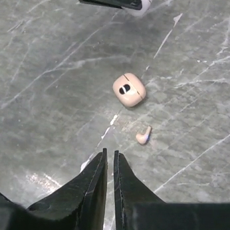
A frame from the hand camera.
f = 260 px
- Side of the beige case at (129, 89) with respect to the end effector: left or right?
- The answer is right.
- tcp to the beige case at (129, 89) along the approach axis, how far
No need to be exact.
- 23 centimetres forward.
